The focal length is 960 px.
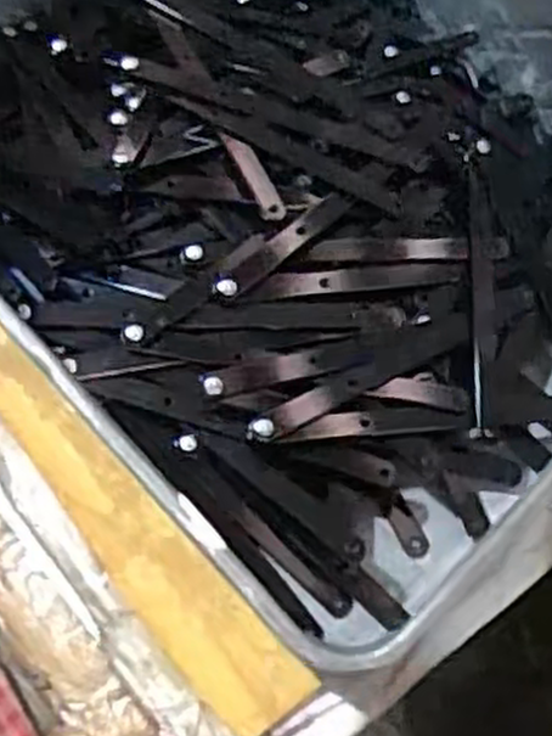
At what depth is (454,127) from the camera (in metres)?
0.648

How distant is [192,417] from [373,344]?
0.381 feet

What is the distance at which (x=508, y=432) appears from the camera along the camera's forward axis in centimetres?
58.1

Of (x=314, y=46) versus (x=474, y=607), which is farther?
(x=314, y=46)

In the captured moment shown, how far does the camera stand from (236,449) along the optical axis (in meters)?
0.561

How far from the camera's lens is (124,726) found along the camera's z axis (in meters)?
0.565

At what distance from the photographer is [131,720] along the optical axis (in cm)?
56.6

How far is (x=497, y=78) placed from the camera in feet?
2.290

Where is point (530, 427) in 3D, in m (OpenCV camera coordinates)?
(0.159, 0.037, 0.584)

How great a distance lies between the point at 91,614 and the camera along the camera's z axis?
1.882 feet

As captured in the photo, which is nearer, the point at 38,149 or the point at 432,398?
the point at 432,398

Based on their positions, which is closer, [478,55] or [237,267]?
[237,267]

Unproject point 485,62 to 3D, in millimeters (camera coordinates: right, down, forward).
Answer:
(156, -225, 695)

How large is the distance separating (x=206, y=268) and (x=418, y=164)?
0.517 feet

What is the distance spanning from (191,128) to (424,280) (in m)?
0.179

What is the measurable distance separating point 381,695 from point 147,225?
0.318m

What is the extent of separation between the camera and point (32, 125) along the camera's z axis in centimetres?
66.6

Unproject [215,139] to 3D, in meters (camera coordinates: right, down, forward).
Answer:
(-0.037, -0.146, 0.619)

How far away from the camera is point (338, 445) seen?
561 mm

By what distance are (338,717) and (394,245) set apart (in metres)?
0.286

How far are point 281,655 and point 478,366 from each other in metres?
0.206
